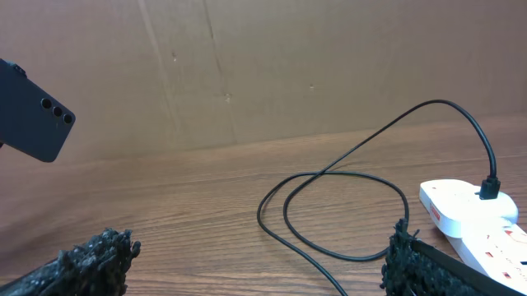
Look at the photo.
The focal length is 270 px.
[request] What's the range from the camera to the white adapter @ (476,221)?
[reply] Roughly 10.4 in
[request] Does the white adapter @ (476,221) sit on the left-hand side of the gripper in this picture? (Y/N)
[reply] N
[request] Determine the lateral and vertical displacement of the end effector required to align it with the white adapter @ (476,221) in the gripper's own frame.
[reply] Right: 8.4 in, down: 4.2 in
